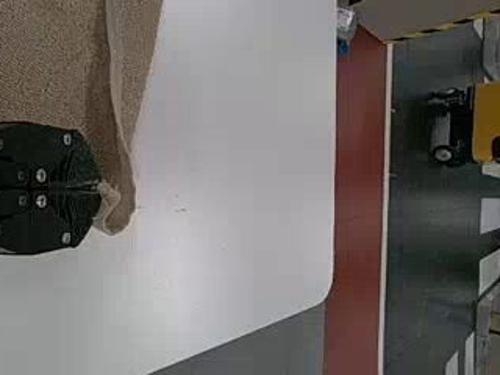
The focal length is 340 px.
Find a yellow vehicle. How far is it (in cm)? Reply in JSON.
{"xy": [483, 119], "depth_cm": 308.8}
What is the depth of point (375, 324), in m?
2.603
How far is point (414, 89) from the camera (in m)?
3.114
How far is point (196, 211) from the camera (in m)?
0.315
